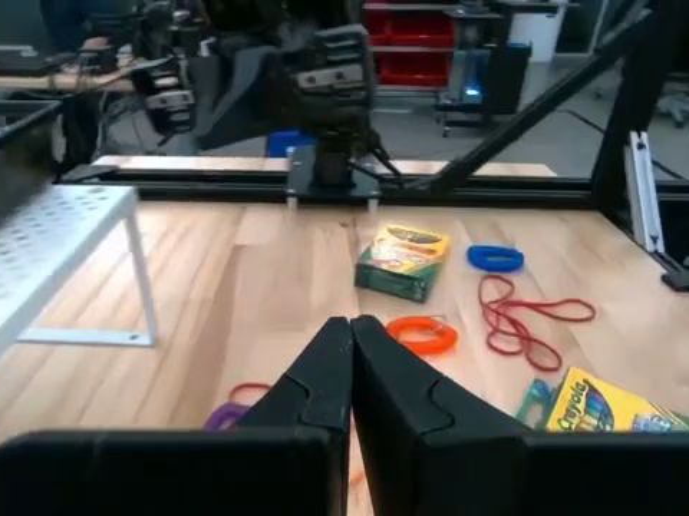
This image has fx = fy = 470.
### Looking from the camera, how much further away is the point at (607, 53) than the point at (220, 469)? Tell me briefly.
51.7 cm behind.

### Given 6 cm, is the point at (322, 369) nearer the camera than that? (yes/no)
no

### Is the point at (514, 274) nearer than 34 cm to the camera or not? (yes/no)
no

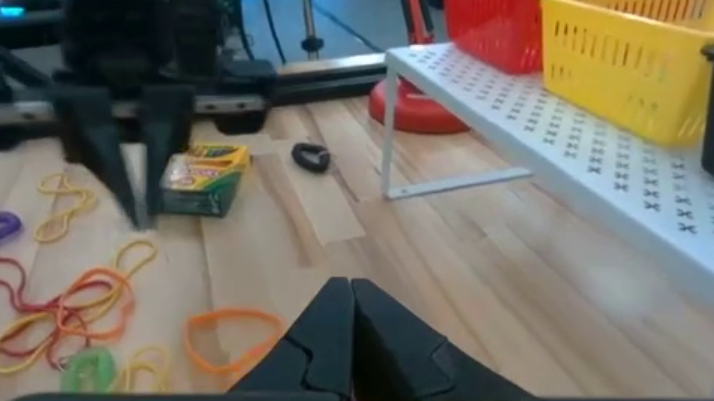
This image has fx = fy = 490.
### Looking from the camera, how much further away is the point at (662, 329) than the point at (132, 391)? Tell me briefly.
4.8 cm behind.

### Given 100 cm, is the point at (54, 163) nearer the camera than that? (yes/no)
yes

### Is the point at (538, 316) nearer than 80 cm to the camera or not? (yes/no)
yes

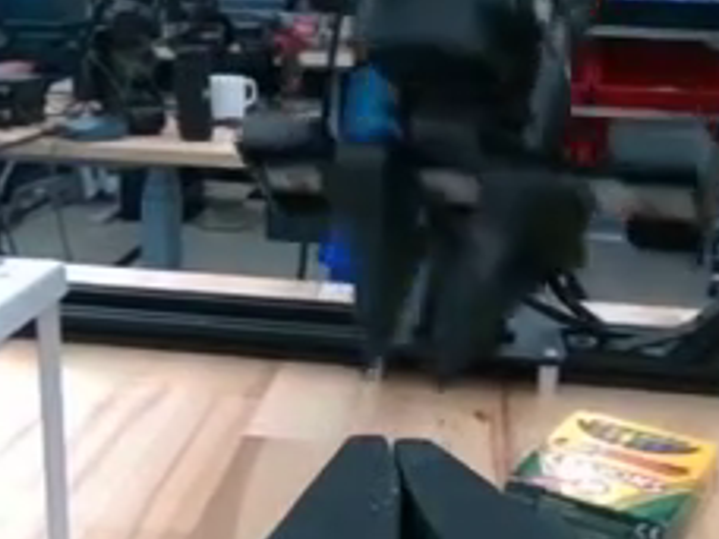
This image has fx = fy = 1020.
### Looking from the camera, how much further away is the point at (547, 310) than the point at (490, 64)? Tell me briefly.
31.9 cm behind.

### Given 500 cm, is the point at (175, 225) nearer the camera than that? (yes/no)
yes

### Is the point at (190, 297) nearer than 30 cm to the camera or not? (yes/no)
no

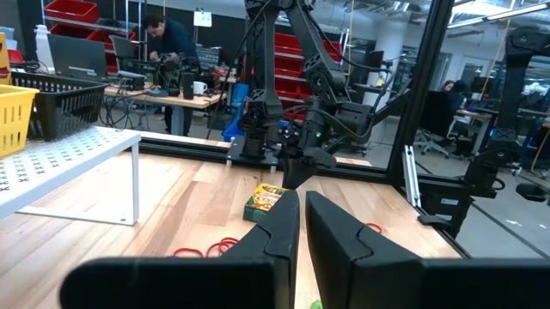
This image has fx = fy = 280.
### Looking from the camera, how much further away is the point at (375, 185) than the point at (99, 189)? Tell me briefly.
19.6 cm behind.

### Given 20 cm, is the point at (104, 213) nearer the camera than that? (yes/no)
no

### Is the point at (458, 164) nearer than 900 cm to the camera or not? (yes/no)
yes

